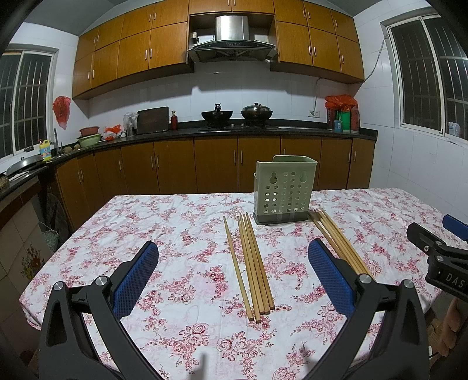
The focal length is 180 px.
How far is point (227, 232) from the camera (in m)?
0.38
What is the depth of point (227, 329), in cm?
17.5
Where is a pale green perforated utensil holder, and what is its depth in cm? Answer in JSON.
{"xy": [283, 190], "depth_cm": 37.9}
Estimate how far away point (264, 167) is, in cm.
35.4
